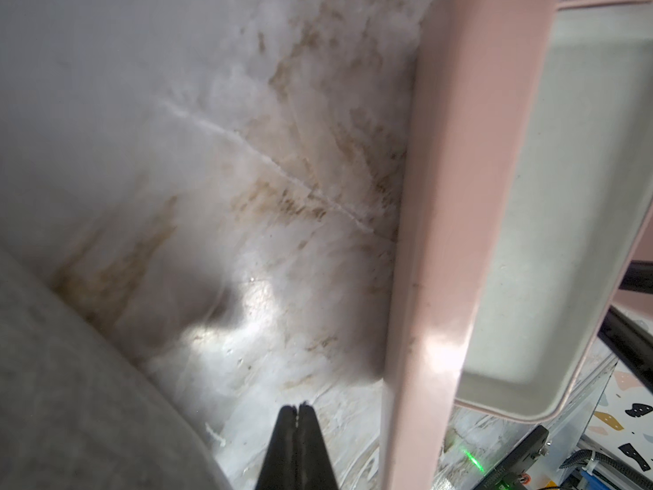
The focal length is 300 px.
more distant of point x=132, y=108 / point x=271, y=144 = Point x=271, y=144.
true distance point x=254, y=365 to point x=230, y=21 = 103 mm.
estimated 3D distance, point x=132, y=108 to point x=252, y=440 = 126 mm.
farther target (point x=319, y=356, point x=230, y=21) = Point x=319, y=356.
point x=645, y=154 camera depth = 112 mm.
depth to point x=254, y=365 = 112 mm.
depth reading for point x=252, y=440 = 126 mm.
